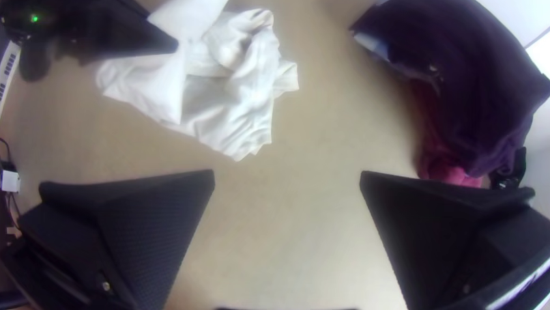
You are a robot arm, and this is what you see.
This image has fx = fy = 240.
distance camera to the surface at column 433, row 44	18.0 cm
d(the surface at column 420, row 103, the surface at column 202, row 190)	31.3 cm
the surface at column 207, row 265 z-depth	28.1 cm
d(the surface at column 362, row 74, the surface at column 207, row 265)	33.6 cm
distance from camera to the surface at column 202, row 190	9.3 cm
